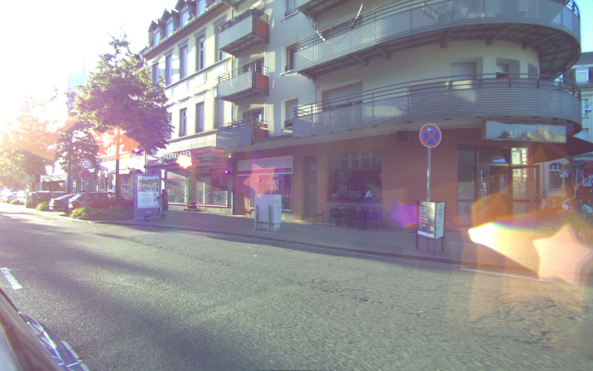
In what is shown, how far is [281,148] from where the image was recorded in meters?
16.2

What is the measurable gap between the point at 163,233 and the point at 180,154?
976 cm

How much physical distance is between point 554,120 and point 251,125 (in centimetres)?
1242

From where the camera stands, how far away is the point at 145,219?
15706mm

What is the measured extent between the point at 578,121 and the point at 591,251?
593 centimetres

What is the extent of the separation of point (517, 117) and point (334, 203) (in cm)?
737

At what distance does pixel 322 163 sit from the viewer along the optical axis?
47.2 feet

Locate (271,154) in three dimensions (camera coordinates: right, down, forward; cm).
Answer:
(-114, -156, 1676)

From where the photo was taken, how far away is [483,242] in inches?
346

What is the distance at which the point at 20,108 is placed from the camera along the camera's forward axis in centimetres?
3409

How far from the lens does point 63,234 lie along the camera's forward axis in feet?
36.9

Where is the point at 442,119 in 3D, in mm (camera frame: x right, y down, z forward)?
(5057, -2122, 10346)

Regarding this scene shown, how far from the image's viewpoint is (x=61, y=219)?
1810 cm

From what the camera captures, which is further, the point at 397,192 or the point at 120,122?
the point at 120,122

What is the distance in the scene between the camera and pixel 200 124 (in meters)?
21.9

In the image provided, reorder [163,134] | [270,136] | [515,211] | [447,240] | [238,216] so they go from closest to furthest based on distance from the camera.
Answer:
[447,240], [515,211], [270,136], [238,216], [163,134]

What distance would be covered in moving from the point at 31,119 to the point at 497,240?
4474 centimetres

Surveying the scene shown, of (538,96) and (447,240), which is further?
(538,96)

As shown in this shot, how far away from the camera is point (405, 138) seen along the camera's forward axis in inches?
465

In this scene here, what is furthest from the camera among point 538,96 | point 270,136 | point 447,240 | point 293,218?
point 270,136

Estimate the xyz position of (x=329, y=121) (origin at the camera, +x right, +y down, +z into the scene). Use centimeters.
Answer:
(152, -247, 1244)

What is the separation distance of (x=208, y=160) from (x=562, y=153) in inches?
665

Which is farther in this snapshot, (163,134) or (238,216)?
(163,134)
